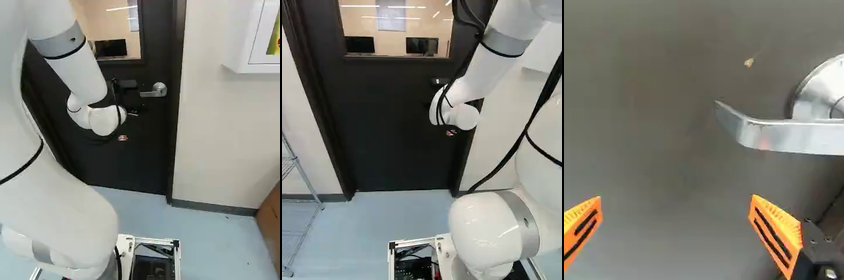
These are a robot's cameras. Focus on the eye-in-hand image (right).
- depth of the lever handle at [814, 136]: 15.6 centimetres
- pixel [697, 22] distance from lens: 17.5 centimetres
- viewer distance to pixel [779, 256]: 14.0 centimetres
- pixel [587, 10] compared to pixel [768, 78], nearer: Pixel [587, 10]
- closer one (pixel [690, 218], pixel [714, 104]): Pixel [714, 104]
- Distance (the lever handle at [814, 136], pixel [690, 218]): 22.0 centimetres
- distance from camera to pixel [680, 37]: 18.0 centimetres
